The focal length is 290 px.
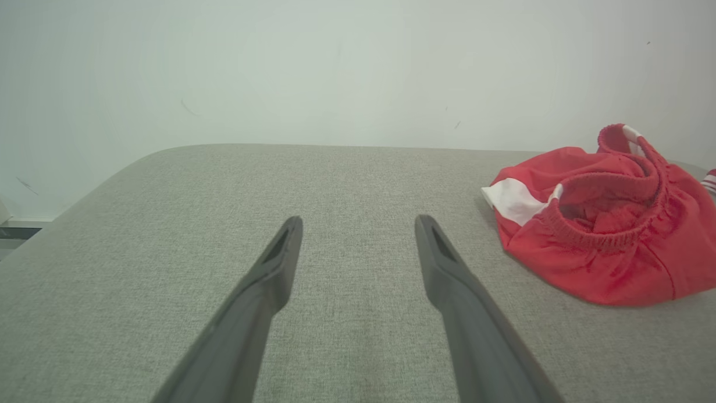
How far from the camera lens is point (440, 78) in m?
0.59

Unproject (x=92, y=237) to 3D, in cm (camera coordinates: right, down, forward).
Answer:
(-25.2, 3.4, 25.2)

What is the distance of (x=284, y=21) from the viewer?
1.735 feet

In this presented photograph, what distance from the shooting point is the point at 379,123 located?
0.62 metres

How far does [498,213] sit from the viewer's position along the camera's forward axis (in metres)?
0.27

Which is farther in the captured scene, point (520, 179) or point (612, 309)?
point (520, 179)

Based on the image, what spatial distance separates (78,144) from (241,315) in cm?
83.7

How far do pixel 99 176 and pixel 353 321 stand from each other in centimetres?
79.0

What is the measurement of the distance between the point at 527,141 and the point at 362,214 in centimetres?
56.5

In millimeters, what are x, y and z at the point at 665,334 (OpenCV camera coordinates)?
(230, 99, 190)

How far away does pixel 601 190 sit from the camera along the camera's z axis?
0.23 meters

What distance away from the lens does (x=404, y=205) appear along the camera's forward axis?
0.980 ft

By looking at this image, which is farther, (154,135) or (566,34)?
(154,135)

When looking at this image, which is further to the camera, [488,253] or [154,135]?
[154,135]

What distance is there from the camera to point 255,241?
0.25 metres

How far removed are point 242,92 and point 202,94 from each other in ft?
0.28

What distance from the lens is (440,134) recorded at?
64.2 cm

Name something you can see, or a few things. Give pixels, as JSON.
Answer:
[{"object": "garment", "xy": [610, 227]}]
